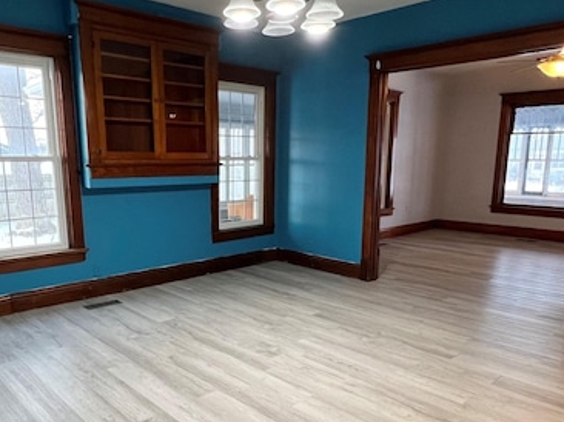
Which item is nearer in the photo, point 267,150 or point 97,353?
point 97,353

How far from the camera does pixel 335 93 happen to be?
17.7ft

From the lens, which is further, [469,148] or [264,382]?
[469,148]

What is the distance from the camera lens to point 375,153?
506cm

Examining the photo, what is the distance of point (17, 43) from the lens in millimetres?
3722

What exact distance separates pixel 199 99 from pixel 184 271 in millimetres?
1926

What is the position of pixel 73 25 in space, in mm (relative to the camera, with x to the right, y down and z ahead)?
(-1848, -1610, 3965)

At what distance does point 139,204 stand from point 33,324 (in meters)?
1.60

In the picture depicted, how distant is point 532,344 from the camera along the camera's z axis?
3447mm

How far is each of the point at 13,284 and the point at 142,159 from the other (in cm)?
166

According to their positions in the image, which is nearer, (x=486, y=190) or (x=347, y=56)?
(x=347, y=56)

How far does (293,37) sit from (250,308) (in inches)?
135

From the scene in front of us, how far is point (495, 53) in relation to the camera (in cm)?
418

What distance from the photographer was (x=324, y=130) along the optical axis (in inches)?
217

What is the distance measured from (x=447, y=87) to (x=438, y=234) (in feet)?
9.28

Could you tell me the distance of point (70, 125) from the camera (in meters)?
4.08

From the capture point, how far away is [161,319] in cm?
373

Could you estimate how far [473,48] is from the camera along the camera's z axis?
428cm

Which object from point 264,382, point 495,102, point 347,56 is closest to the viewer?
point 264,382

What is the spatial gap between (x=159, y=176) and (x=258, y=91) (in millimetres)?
1966

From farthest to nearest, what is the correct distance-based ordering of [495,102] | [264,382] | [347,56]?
[495,102] > [347,56] > [264,382]

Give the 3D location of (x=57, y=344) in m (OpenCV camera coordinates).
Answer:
(-1.69, 1.01, 3.15)

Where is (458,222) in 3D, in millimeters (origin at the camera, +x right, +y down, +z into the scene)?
(3433, 278, 9056)
